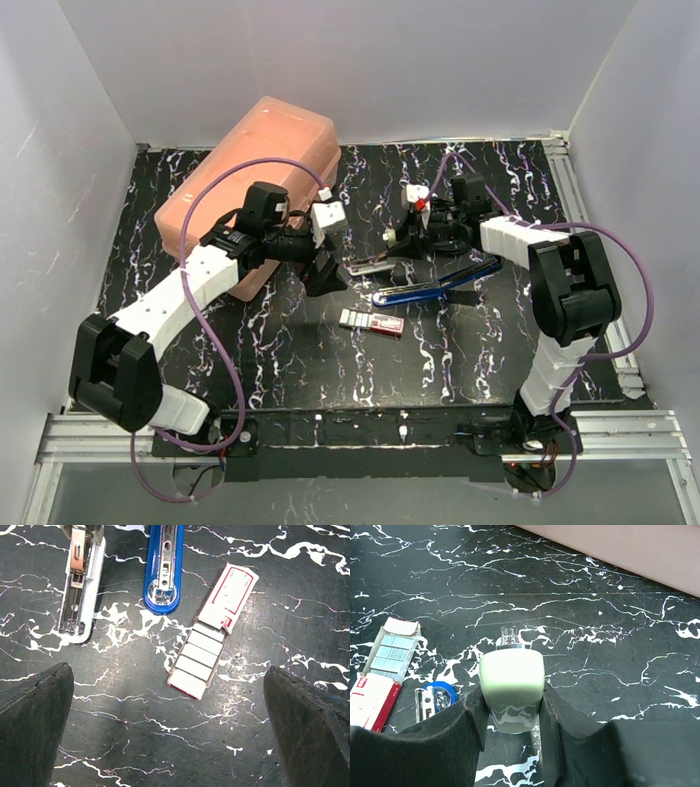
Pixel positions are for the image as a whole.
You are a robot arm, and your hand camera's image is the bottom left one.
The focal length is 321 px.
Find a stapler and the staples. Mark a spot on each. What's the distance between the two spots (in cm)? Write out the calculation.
Stapler: pixel (167, 532), depth: about 30.8 cm
Staples: pixel (213, 633), depth: about 31.3 cm
Gap in the image plane: about 10.7 cm
Depth gap = 31.3 - 30.8 = 0.5 cm
Distance = sqrt(gap in the image plane^2 + depth gap^2) = sqrt(10.7^2 + 0.5^2) = 10.7 cm
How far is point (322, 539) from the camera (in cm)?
35.3
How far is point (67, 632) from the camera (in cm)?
29.9
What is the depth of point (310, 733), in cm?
10.0
